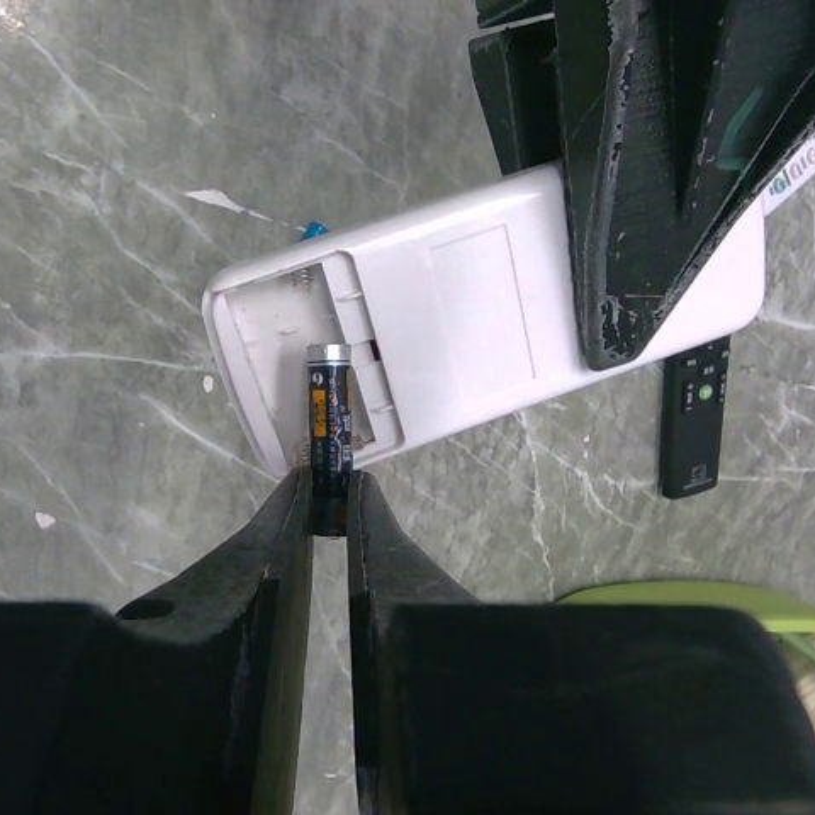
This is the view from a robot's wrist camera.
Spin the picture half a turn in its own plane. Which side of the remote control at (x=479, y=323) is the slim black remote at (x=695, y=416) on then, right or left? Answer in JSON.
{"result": "left"}
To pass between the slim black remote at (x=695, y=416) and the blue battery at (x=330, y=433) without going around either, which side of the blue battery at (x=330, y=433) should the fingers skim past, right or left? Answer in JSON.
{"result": "right"}
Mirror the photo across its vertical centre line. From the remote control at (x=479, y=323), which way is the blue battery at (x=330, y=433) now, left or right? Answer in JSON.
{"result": "right"}
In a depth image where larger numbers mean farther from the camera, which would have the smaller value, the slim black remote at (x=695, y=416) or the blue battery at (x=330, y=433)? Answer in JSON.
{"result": "the blue battery"}
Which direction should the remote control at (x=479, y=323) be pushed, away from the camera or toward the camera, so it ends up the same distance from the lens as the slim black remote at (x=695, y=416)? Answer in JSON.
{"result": "away from the camera"}
